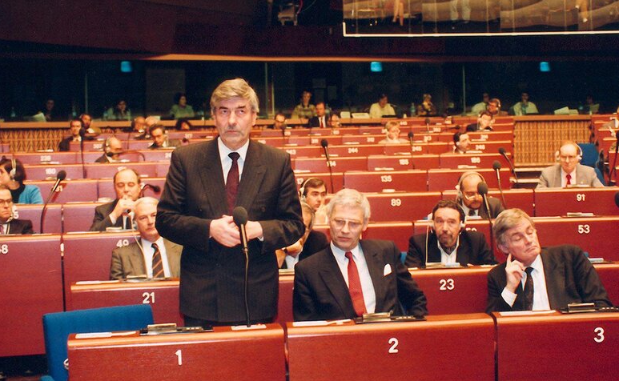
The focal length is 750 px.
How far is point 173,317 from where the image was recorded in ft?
10.5

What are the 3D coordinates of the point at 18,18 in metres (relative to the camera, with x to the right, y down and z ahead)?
(-4.23, -2.51, 10.99)

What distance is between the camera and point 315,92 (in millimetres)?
15994

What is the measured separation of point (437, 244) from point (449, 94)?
499 inches

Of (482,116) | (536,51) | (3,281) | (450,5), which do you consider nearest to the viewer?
(3,281)

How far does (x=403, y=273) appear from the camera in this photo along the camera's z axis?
2926 mm

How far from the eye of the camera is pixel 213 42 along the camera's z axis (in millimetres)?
13716

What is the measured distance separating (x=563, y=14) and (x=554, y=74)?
156 inches

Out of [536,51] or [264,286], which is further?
[536,51]

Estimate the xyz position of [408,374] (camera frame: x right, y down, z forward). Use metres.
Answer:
(0.25, 0.47, 1.91)

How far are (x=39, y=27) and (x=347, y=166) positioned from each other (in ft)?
19.8

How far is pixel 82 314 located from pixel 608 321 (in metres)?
1.71

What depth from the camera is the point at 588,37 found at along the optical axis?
48.9 ft

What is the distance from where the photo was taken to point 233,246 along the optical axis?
2.26m

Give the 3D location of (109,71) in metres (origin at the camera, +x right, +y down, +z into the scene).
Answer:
(-3.85, -2.29, 14.54)

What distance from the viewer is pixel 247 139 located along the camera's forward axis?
2403 millimetres

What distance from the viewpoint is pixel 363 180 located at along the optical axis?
6523 mm

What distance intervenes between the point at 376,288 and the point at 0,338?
2.10 meters

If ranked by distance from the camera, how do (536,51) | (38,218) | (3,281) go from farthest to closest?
(536,51) → (38,218) → (3,281)

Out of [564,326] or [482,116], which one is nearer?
[564,326]

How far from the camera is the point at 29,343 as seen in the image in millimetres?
3810

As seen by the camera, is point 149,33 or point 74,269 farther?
point 149,33

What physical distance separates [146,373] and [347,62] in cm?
1394
